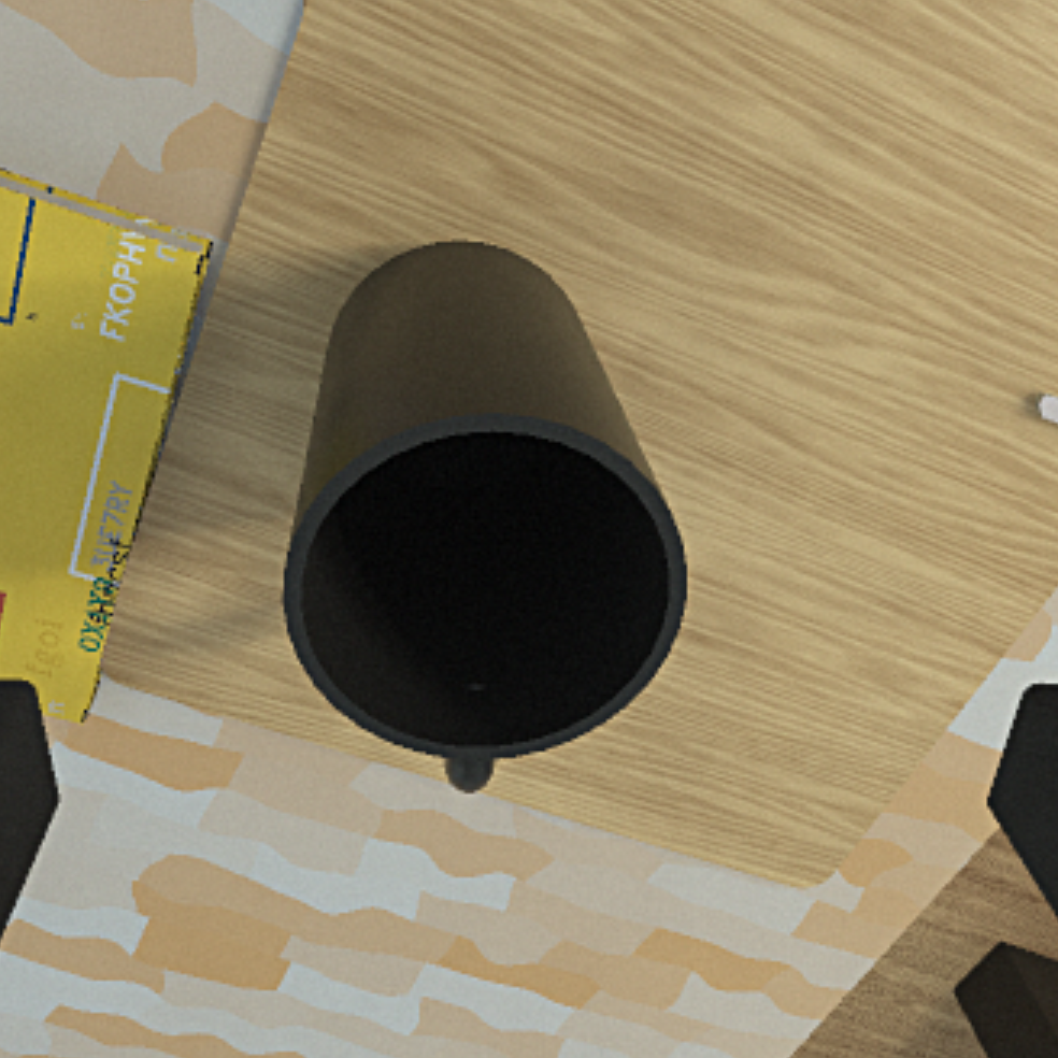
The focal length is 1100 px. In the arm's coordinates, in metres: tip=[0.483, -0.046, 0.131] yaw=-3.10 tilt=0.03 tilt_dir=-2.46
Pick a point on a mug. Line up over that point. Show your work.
Mug: pixel (475, 533)
Going straight down, the gripper lands at: (456, 284)
Gap right in the image ≈ 0.004 m
Gap up in the image ≈ -0.055 m
Image right, in the arm's axes = (cos(yaw), sin(yaw)) = (cos(-3.10), sin(-3.10)) = (-0.999, -0.042)
Image up, in the arm's axes = (-sin(yaw), cos(yaw)) = (0.042, -0.999)
Move = gap right × image right + gap up × image up = 0.004 × (-0.999, -0.042) + (-0.055) × (0.042, -0.999) = (-0.006, 0.055) m
Target = tip + move = (0.483, -0.046) + (-0.006, 0.055) = (0.477, 0.009) m
Length of the move = √((-0.006)² + 0.055²) = 0.055 m
Already lined up (within 0.02 m)? 0.055 ≥ 0.02, so no
